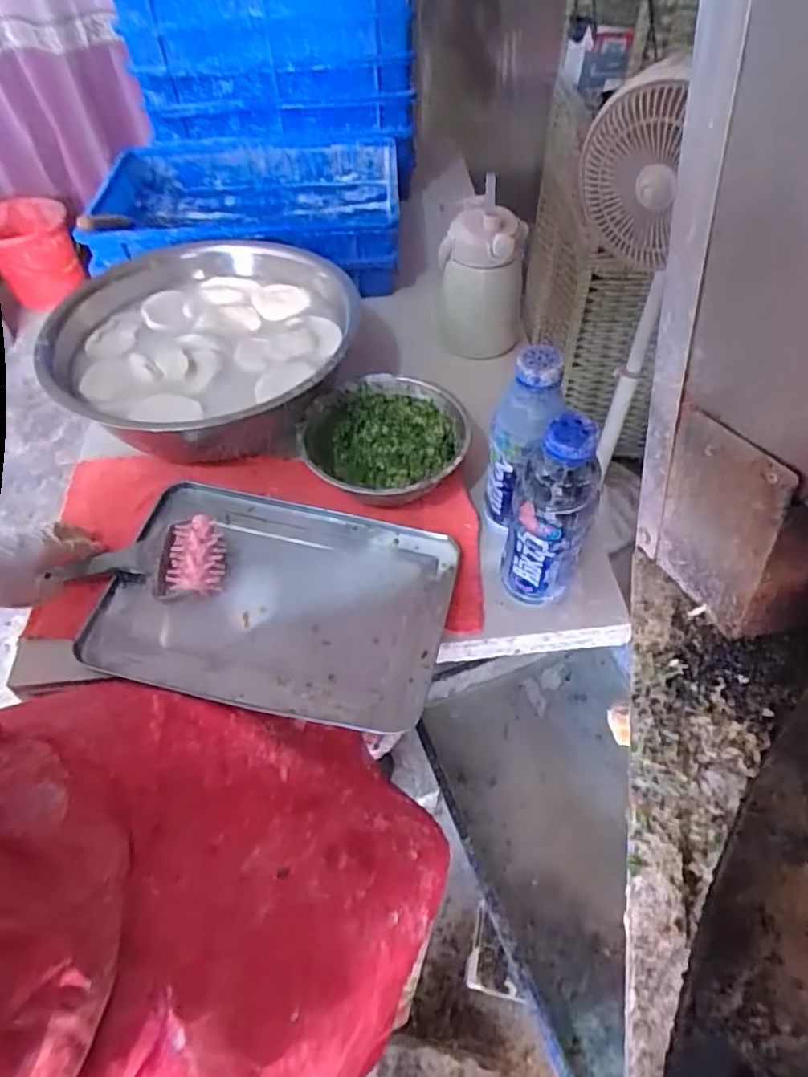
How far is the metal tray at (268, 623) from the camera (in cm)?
62.2
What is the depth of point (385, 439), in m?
0.680
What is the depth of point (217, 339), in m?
0.731
